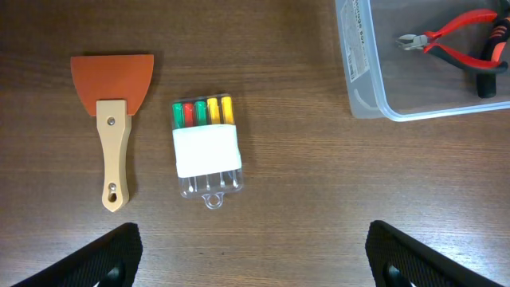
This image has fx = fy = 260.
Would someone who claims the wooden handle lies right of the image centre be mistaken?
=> Yes.
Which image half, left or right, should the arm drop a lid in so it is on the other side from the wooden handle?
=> Right.
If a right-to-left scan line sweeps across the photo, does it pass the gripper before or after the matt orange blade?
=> Before.
